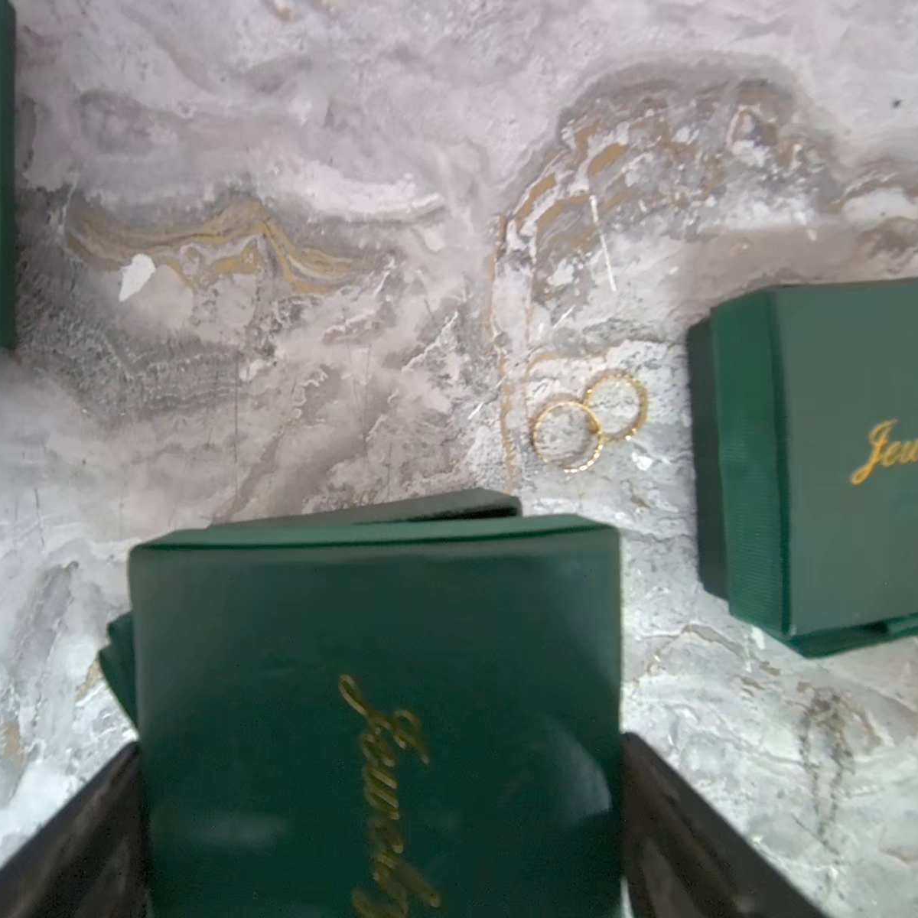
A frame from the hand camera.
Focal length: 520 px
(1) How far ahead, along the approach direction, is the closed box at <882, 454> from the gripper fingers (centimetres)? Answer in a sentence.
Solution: The approach-axis offset between the TCP and the closed box at <882, 454> is 5.6 centimetres.
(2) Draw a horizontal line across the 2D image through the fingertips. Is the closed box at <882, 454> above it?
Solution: Yes.
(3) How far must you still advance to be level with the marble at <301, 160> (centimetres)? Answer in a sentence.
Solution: The fingertips would draw even with the marble at <301, 160> after a forward move of 10.0 centimetres.
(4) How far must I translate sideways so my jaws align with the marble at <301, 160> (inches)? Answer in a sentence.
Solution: Lining my fingers up with the marble at <301, 160> takes a sideways move of 0.9 inches to the left.
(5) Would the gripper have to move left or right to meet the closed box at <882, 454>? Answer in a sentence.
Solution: Measured against the claw, the closed box at <882, 454> lies right.
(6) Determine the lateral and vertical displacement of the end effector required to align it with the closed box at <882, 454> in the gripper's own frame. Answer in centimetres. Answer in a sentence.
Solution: The sideways and vertical offset from the gripper's axis to the closed box at <882, 454> is 12.7 centimetres to the right and 3.2 centimetres up.
